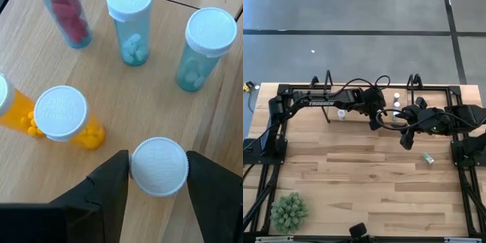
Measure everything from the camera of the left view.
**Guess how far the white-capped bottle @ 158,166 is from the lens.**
3.7 in

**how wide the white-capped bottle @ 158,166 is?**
1.0 in

